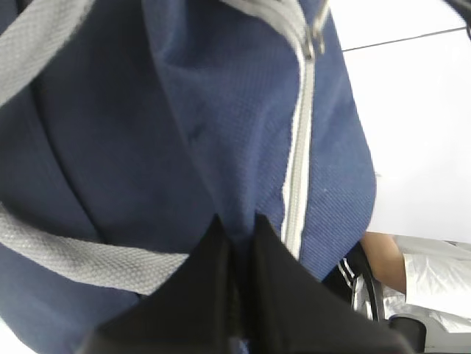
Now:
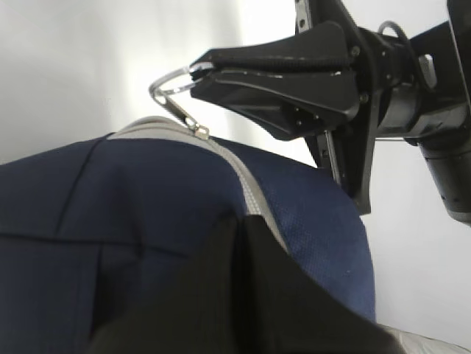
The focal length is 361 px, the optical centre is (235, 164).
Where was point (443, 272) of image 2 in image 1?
[463, 175]
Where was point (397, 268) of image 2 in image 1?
[416, 178]
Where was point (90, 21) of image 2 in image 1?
out of view
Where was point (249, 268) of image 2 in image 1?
on the gripper
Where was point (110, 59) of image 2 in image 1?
out of view
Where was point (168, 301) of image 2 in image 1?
on the gripper
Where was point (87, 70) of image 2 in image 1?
out of view
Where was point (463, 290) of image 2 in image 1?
out of view
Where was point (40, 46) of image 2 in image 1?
out of view
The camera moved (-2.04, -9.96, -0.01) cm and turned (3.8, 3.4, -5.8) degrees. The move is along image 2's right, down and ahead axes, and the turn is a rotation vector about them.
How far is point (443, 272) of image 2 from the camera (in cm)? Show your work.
In image 1: (463, 175)
Lens distortion: small
Without the rotation = (463, 175) rotated by (-3.8, -3.4, 5.8) degrees = (432, 220)
Parallax in y = 220 - 272 = -52 px
Pixels from centre = 220 - 164 = 56 px
Depth = (focal length * move down - pixels from centre * move ahead) / parallax = (361 * (-9.96) - 56 * (-0.01)) / (-52) = (-3595.56 - (-0.56)) / (-52) = -3595 / (-52) = 69.1 cm
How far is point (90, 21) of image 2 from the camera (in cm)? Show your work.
In image 1: out of view, so can't triangulate
Depth ≈ 29.4 cm
